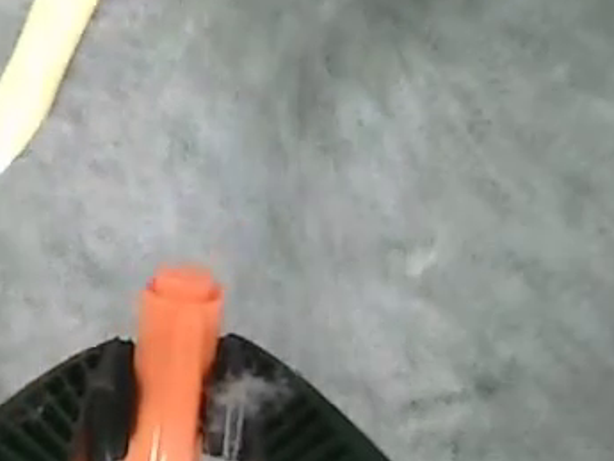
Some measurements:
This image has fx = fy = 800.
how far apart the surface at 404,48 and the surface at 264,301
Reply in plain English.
~6.7 cm
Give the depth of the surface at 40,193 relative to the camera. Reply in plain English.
About 17.7 cm.
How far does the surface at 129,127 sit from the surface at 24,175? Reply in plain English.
My estimate is 2.7 cm.
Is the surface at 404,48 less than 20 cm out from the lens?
yes
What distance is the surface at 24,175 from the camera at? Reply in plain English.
Roughly 17.5 cm from the viewpoint.
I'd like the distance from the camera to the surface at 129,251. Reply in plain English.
I'd estimate 18.5 cm.
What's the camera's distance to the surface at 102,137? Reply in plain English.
17.3 cm, roughly.
